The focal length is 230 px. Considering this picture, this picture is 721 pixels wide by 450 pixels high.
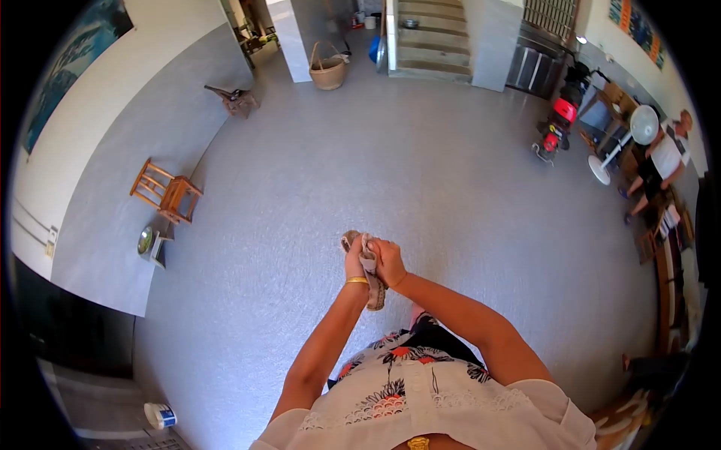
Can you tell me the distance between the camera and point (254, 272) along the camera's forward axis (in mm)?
1337

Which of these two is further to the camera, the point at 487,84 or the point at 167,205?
the point at 487,84

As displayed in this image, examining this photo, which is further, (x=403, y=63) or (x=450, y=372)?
(x=403, y=63)

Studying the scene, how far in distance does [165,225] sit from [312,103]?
1748mm

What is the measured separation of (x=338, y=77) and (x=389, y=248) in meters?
2.053

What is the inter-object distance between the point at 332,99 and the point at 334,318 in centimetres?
216.5

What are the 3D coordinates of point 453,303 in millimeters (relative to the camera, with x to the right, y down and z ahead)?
(148, 122, 343)

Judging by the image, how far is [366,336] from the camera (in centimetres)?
111.1

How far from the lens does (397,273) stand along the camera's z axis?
414 mm

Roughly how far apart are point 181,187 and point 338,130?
1.393 m

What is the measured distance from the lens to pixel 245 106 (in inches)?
74.30

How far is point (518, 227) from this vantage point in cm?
128.3

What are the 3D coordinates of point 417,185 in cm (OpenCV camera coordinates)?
(36.8, -29.6, 150.2)

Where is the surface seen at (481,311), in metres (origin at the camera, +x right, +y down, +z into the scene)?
(0.190, 0.131, 0.317)

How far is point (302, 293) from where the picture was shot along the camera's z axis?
1.252m

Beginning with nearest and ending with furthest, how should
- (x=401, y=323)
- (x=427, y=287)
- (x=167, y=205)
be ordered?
1. (x=427, y=287)
2. (x=401, y=323)
3. (x=167, y=205)

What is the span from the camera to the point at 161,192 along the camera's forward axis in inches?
50.81

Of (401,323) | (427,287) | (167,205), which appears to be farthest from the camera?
(167,205)

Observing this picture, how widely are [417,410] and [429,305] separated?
0.633 ft

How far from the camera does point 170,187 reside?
1329mm

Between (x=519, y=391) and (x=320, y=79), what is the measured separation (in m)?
2.304

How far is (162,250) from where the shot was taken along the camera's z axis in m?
1.386
